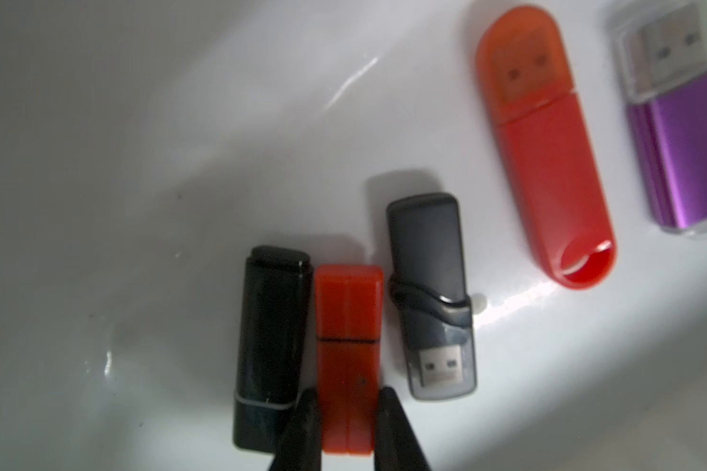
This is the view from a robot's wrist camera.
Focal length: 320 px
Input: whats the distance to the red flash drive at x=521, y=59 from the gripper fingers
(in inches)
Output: Approx. 3.7 in
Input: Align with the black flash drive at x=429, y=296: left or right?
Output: Right
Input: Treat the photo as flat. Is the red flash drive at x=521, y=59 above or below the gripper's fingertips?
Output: Above
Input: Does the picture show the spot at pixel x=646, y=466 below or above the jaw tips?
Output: Below
